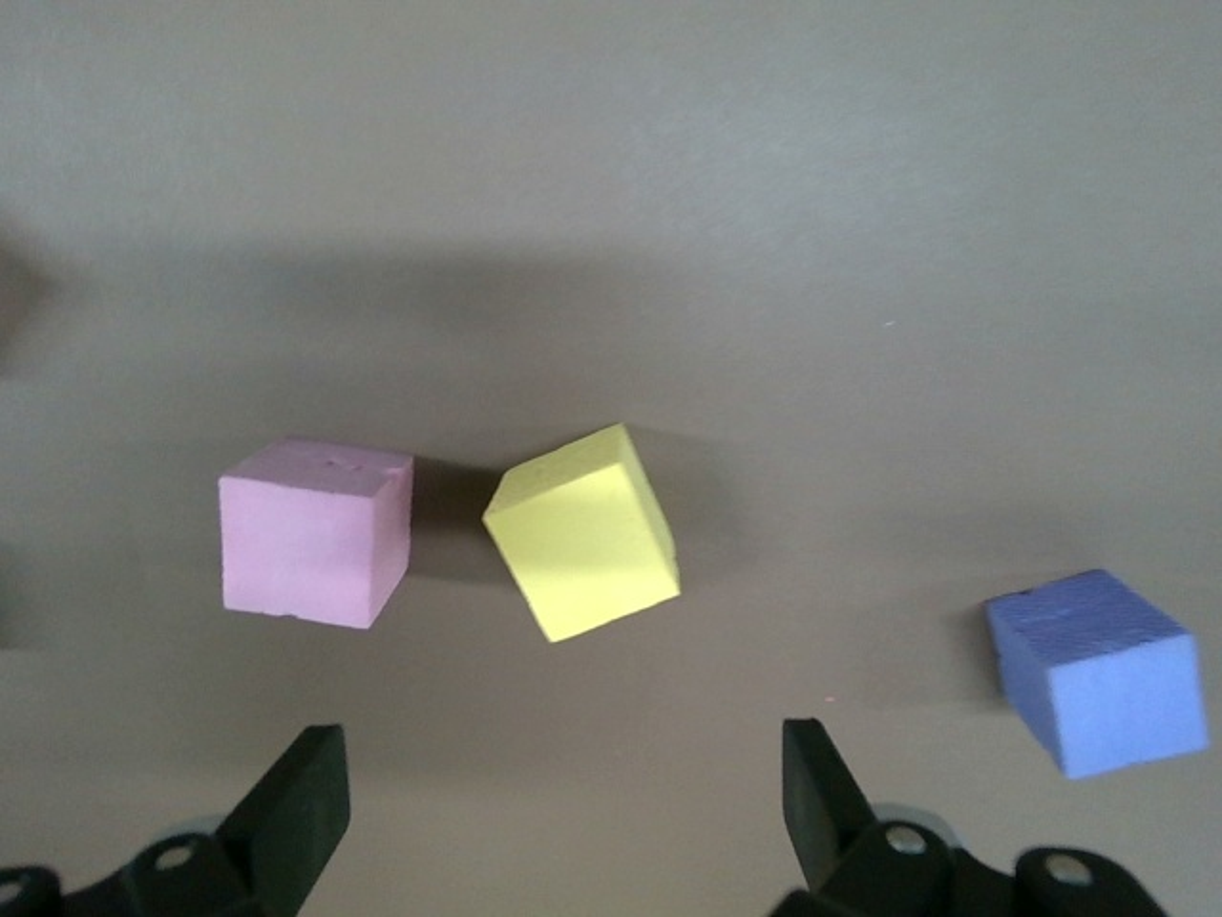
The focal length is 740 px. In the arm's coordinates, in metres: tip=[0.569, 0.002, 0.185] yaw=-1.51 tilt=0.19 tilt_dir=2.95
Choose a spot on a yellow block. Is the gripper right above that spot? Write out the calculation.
Yellow block: pixel (583, 533)
Going straight down, the gripper lands at: (599, 516)
Error right in the image ≈ -0.006 m
Error up in the image ≈ -0.008 m
Image right, in the arm's axes = (cos(yaw), sin(yaw)) = (cos(-1.51), sin(-1.51)) = (0.061, -0.998)
Image up, in the arm's axes = (-sin(yaw), cos(yaw)) = (0.998, 0.061)
Move = error right × image right + error up × image up = -0.006 × (0.061, -0.998) + (-0.008) × (0.998, 0.061) = (-0.008, 0.006) m
Target = tip + move = (0.569, 0.002) + (-0.008, 0.006) = (0.561, 0.008) m
Length of the move = √((-0.008)² + 0.006²) = 0.010 m
Lined up (within 0.02 m)? 0.010 < 0.02, so yes
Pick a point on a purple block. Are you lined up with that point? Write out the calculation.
Purple block: pixel (1102, 671)
Going straight down, the gripper lands at: (599, 516)
Error right in the image ≈ 0.206 m
Error up in the image ≈ -0.069 m
Image right, in the arm's axes = (cos(yaw), sin(yaw)) = (cos(-1.51), sin(-1.51)) = (0.061, -0.998)
Image up, in the arm's axes = (-sin(yaw), cos(yaw)) = (0.998, 0.061)
Move = error right × image right + error up × image up = 0.206 × (0.061, -0.998) + (-0.069) × (0.998, 0.061) = (-0.056, -0.210) m
Target = tip + move = (0.569, 0.002) + (-0.056, -0.210) = (0.513, -0.208) m
Length of the move = √((-0.056)² + (-0.210)²) = 0.217 m
Lined up (within 0.02 m)? 0.217 ≥ 0.02, so no
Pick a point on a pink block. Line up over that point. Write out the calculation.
Pink block: pixel (314, 533)
Going straight down, the gripper lands at: (599, 516)
Error right in the image ≈ -0.114 m
Error up in the image ≈ -0.007 m
Image right, in the arm's axes = (cos(yaw), sin(yaw)) = (cos(-1.51), sin(-1.51)) = (0.061, -0.998)
Image up, in the arm's axes = (-sin(yaw), cos(yaw)) = (0.998, 0.061)
Move = error right × image right + error up × image up = -0.114 × (0.061, -0.998) + (-0.007) × (0.998, 0.061) = (-0.014, 0.113) m
Target = tip + move = (0.569, 0.002) + (-0.014, 0.113) = (0.555, 0.115) m
Length of the move = √((-0.014)² + 0.113²) = 0.114 m
Lined up already (within 0.02 m)? 0.114 ≥ 0.02, so no
